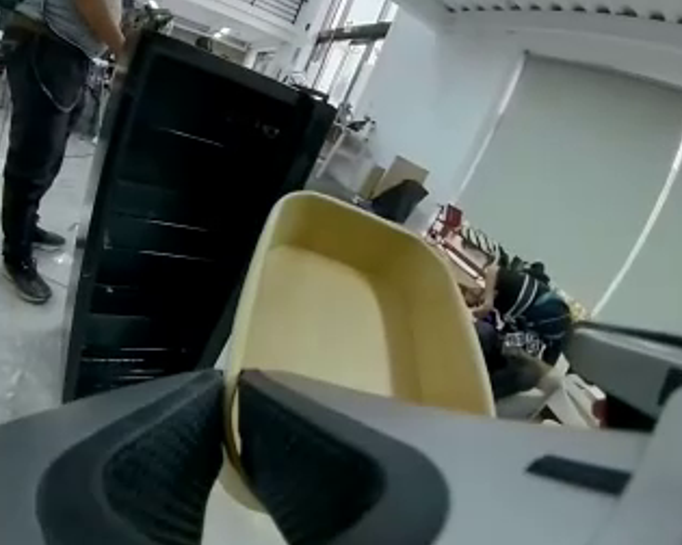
Operator: Looking at this photo, is the point at (x=338, y=158) or the point at (x=312, y=409) farther from where the picture was taken?
Robot: point at (x=338, y=158)
Operator: Tell me how far into the scene the container @ (x=366, y=312) sits, measured from the camera. (in cm) Leave out the unit.
Robot: 20.1
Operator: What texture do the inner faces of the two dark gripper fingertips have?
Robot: They have a finely ridged, ribbed texture.
Operator: Need depth of the point at (x=308, y=128) from the camera. (in cm) Leave out the unit.
Robot: 61.9
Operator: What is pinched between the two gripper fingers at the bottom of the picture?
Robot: It is the rim of a yellow, open-topped bin with rounded corners.
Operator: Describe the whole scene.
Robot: A gripper is holding a yellow open bin by its edge in a bright indoor room with white walls. A tall black piece of furniture stands on the left beside a person in dark trousers, and a cluttered pile of assorted items sits on the right in front of large pale blinds or panels. The view is tilted, so everything appears to lean.
